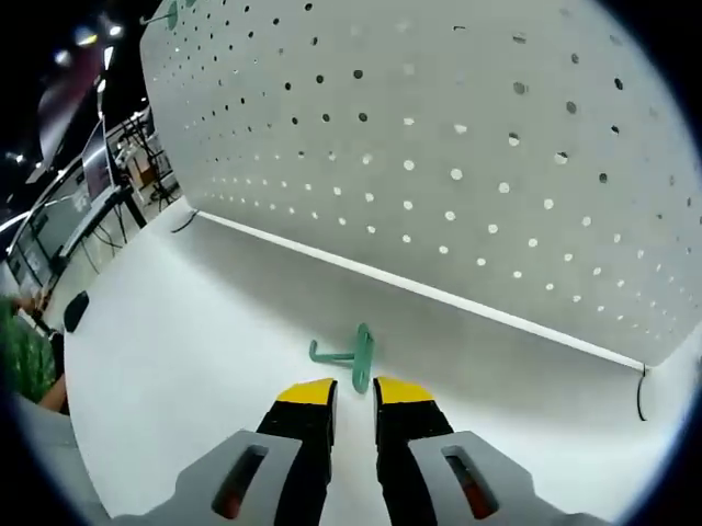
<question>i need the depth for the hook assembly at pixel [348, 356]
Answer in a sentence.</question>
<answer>The camera is 14.5 cm from the hook assembly at pixel [348, 356].</answer>
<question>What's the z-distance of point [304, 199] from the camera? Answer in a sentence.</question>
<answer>That's 17.4 cm.</answer>
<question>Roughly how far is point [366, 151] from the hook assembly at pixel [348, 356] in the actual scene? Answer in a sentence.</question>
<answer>That's roughly 12.7 cm.</answer>
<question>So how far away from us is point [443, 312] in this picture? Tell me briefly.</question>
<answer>Looks like 16.2 cm.</answer>
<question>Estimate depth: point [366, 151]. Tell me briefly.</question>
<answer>Approximately 11.9 cm.</answer>
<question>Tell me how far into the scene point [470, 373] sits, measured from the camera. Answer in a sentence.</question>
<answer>It's 12.8 cm away.</answer>
